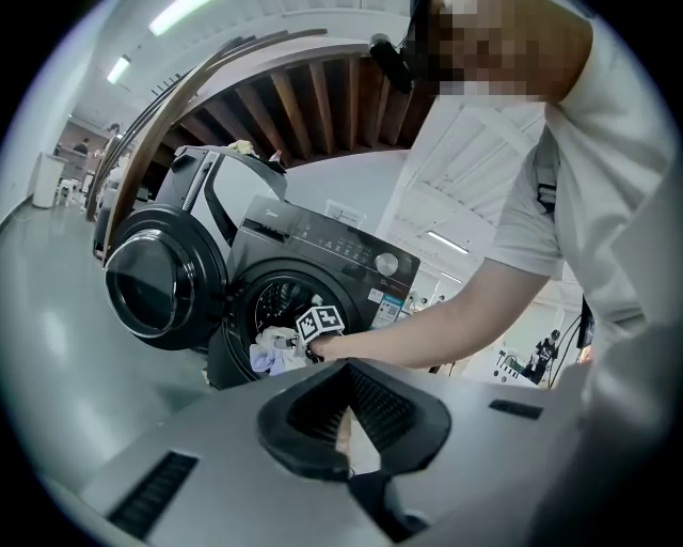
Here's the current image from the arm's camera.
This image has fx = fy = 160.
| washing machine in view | Yep. |
